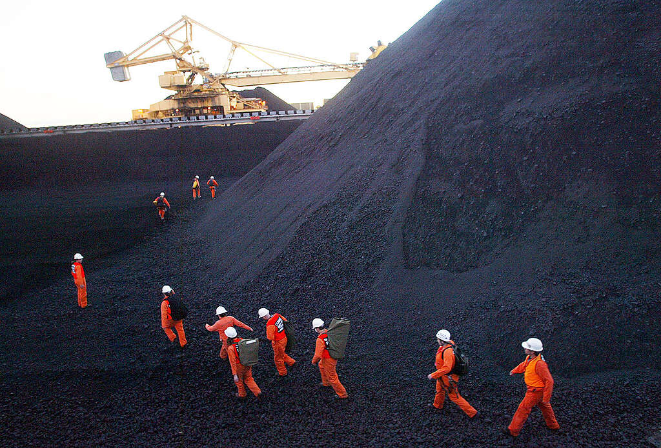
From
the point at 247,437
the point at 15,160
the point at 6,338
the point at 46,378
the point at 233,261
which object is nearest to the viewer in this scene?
the point at 247,437

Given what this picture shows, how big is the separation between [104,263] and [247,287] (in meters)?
5.66

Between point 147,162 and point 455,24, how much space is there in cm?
2201

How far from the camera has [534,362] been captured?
4871 millimetres

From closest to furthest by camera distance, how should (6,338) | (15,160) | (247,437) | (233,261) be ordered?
(247,437) < (6,338) < (233,261) < (15,160)

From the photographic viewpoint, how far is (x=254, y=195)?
14539 millimetres

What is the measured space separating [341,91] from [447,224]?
11.6 metres

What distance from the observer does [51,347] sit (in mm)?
7980

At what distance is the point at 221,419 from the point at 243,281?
426 cm

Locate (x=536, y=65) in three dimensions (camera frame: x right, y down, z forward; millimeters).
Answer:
(4726, -3639, 9922)

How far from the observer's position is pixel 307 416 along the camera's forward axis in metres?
5.71

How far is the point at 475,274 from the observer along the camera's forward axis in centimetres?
763

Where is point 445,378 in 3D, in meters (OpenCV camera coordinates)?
(1.41, 1.91, 5.33)

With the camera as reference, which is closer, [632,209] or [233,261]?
[632,209]

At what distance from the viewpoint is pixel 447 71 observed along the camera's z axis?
11633 millimetres

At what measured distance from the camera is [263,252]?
1042 centimetres

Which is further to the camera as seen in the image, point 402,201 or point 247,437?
point 402,201

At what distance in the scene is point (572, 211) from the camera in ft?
25.3

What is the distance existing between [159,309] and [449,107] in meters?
8.08

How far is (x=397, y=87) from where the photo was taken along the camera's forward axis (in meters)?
12.9

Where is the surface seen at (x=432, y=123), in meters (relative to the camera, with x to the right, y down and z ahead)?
(2.43, -2.39, 10.27)

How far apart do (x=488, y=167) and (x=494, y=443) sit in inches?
216

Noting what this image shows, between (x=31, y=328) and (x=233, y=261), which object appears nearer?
(x=31, y=328)
